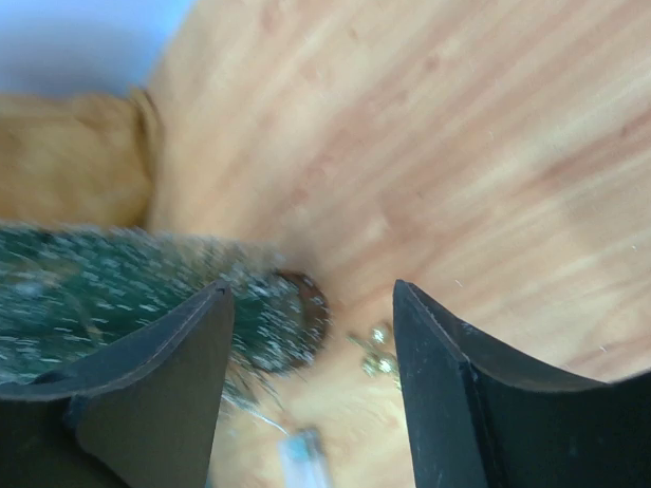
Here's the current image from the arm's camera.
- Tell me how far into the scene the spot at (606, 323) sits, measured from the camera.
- 9 in.
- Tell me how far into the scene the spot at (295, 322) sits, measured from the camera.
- 12 in.
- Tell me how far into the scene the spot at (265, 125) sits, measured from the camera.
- 17 in.
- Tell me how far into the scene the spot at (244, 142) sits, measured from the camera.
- 18 in.
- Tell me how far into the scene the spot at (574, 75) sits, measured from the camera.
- 10 in.
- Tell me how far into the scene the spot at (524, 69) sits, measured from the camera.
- 10 in.
